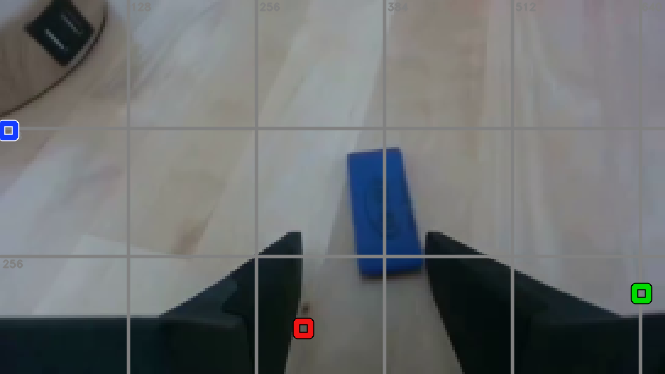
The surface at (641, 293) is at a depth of 10 centimeters.
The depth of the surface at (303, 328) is 10 centimeters.
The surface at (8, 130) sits 16 centimeters from the camera.
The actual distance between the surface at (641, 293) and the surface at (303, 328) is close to 10 centimeters.
